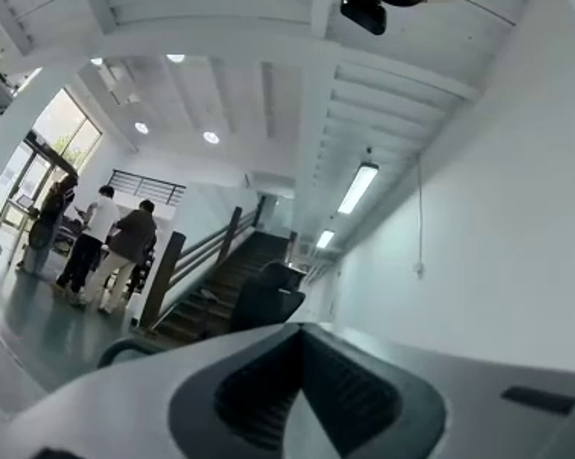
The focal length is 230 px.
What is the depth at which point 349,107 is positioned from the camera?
6.086 ft

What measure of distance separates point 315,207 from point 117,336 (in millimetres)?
3375

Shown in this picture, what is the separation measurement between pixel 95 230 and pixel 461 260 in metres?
3.763

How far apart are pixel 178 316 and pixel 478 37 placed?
399.6cm

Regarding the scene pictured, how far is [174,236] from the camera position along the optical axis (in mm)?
2686

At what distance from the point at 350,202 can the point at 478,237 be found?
1.806 meters

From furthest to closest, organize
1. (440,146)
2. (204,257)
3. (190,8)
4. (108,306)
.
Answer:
(204,257)
(108,306)
(440,146)
(190,8)

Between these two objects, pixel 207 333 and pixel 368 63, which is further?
pixel 207 333

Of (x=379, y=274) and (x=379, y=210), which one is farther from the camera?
(x=379, y=210)

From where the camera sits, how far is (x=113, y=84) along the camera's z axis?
4.199 m

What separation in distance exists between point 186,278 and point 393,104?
3457 mm

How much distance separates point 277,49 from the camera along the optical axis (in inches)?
52.16

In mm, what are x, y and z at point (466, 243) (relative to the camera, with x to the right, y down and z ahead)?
(1110, 108, 1203)

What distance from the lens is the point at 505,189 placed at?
910mm

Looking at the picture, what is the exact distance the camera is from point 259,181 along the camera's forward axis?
21.569ft

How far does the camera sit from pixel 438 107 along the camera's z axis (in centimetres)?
153.8

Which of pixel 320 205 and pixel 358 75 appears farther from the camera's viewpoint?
pixel 320 205

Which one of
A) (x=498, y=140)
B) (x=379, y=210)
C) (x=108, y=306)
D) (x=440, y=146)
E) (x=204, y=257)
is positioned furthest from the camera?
(x=204, y=257)

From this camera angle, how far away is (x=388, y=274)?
2.392 meters

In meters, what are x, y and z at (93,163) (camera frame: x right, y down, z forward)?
(-5.547, -1.771, 5.338)

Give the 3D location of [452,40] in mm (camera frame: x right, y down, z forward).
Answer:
(1083, -1246, 1009)

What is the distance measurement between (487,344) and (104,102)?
319.38 inches

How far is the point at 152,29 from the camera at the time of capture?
1311 millimetres
